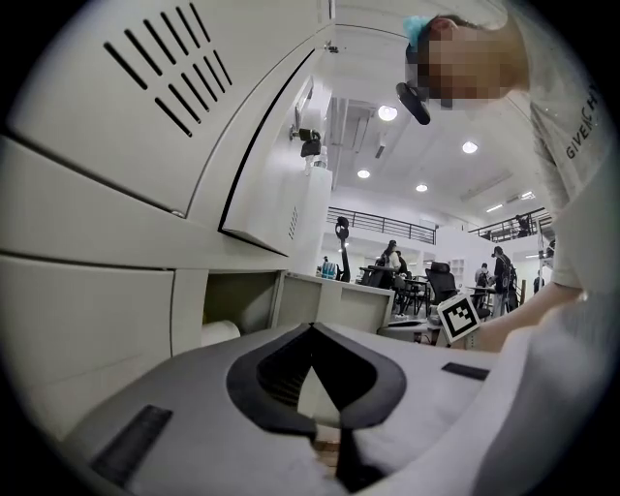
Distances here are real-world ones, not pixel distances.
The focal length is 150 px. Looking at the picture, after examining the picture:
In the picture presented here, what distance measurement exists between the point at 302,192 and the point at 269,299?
27.8cm

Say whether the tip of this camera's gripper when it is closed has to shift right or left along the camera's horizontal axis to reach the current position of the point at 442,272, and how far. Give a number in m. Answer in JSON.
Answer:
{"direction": "right", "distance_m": 1.766}

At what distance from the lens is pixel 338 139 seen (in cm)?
409.2

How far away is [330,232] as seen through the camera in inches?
268.39

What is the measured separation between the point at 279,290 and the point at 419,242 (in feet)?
26.21

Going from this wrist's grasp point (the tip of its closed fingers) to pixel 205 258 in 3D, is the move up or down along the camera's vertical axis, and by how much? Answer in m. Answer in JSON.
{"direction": "up", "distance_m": 0.046}

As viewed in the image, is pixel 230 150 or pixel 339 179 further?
pixel 339 179

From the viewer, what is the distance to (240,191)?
108mm

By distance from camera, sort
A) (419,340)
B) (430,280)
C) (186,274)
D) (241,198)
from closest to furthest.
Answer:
1. (186,274)
2. (241,198)
3. (419,340)
4. (430,280)

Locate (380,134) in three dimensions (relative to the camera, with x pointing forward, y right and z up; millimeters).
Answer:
(3698, 2206, 3656)

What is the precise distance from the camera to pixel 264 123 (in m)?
0.12

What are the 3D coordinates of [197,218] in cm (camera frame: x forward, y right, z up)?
(8.0, -7.4, 2.0)

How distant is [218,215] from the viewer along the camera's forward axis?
0.10m

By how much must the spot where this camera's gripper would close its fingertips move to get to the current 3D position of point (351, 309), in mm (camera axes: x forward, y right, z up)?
(197, 82, -83)

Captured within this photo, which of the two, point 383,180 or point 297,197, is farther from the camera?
point 383,180

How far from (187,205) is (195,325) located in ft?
0.28

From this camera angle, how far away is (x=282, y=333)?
8.9 cm

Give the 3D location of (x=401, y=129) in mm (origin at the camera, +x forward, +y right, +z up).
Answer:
(3325, 2789, 3686)

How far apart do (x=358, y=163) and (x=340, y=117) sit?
2.20 meters

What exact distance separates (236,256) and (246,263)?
0.02m

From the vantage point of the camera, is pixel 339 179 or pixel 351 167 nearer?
pixel 351 167

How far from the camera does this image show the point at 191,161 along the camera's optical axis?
0.208 ft

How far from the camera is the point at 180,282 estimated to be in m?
0.07

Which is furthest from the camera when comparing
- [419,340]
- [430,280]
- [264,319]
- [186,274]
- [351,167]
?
[351,167]

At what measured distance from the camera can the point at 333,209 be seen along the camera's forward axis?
677.7 cm

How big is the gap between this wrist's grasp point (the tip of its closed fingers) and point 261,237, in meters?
0.09

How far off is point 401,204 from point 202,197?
814.5 centimetres
